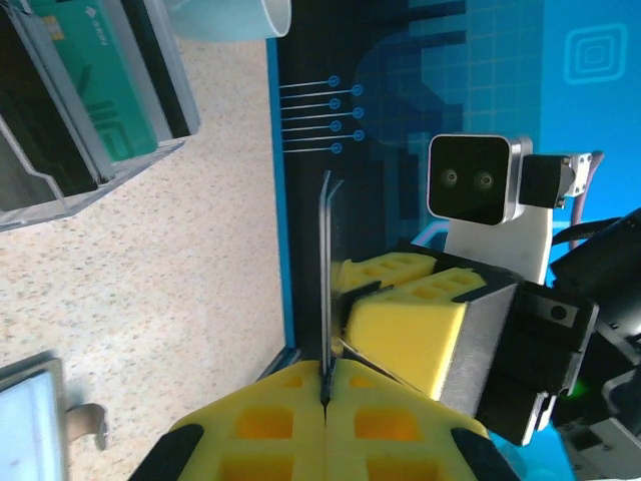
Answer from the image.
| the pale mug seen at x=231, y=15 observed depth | 33.3 cm. |
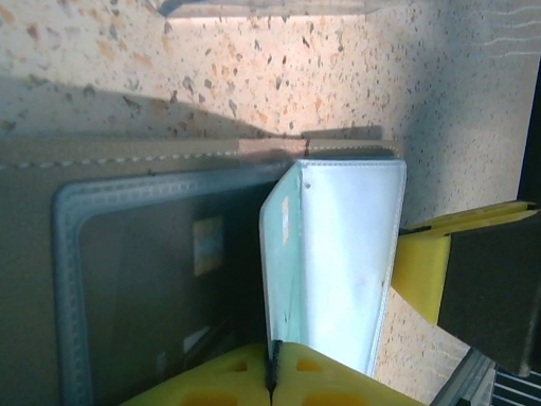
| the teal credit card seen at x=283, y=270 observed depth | 10.5 cm. |
